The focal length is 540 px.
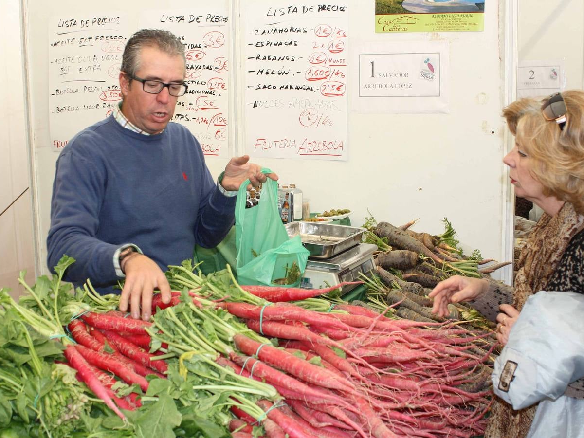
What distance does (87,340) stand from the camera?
64.7 inches

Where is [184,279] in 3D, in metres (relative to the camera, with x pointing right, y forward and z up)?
(-0.39, 2.00, -0.22)

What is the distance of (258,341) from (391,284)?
1.60 metres

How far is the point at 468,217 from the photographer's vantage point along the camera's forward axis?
3.73m

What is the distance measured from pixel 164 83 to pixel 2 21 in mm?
4188

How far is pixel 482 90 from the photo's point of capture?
360cm

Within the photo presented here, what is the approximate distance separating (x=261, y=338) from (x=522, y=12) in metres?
5.56

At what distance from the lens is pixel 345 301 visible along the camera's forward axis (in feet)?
8.00

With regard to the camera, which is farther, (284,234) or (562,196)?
(284,234)

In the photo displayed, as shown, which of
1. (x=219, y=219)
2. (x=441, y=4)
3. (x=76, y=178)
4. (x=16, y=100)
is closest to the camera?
(x=76, y=178)

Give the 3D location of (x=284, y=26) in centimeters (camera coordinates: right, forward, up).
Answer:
(-5, 391, 138)

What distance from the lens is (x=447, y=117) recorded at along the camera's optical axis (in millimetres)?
3676

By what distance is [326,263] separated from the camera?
2.54 metres

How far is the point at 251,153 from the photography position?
411 centimetres

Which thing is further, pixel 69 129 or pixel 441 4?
pixel 69 129

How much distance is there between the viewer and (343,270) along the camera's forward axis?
2.56 m

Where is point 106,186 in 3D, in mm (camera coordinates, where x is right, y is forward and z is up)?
(-793, 2322, 141)

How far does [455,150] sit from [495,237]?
648 mm

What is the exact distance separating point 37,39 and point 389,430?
4.43 meters

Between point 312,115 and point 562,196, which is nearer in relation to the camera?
point 562,196

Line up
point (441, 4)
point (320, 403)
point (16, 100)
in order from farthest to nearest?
point (16, 100), point (441, 4), point (320, 403)

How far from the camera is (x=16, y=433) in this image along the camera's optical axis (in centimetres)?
131

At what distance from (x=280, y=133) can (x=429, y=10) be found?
1.31 metres
